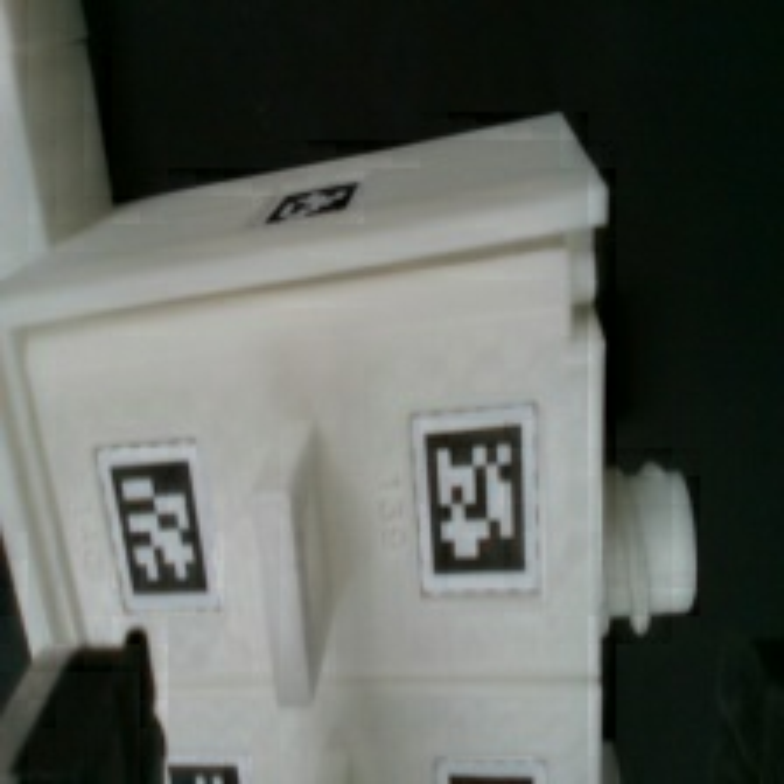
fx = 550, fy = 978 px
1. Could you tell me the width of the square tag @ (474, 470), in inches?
0.9 in
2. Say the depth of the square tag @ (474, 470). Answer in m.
0.114 m
